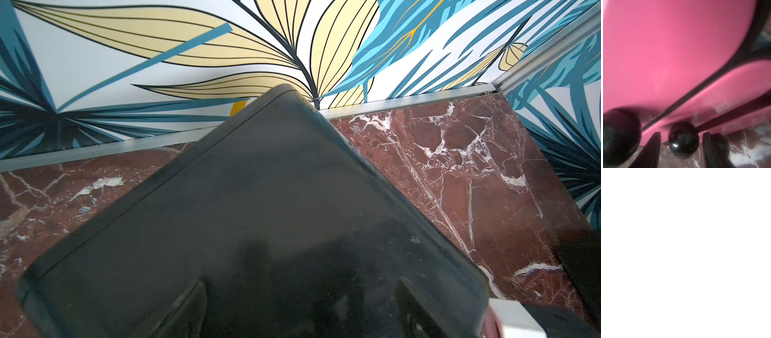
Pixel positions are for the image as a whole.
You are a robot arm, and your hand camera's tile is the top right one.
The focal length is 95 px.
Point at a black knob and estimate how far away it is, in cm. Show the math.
Position in the image: (683, 140)
Edge pixels: (668, 140), (699, 139)
Size in pixels = sqrt((699 - 668)^2 + (140 - 139)^2) = 31 px
True size ≈ 2.9 cm
Depth = focal length * true size / size in pixels = 95 * 2.9 / 31 = 8.9 cm
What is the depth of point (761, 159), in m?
0.114
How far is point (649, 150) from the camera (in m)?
0.069
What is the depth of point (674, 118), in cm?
8.6
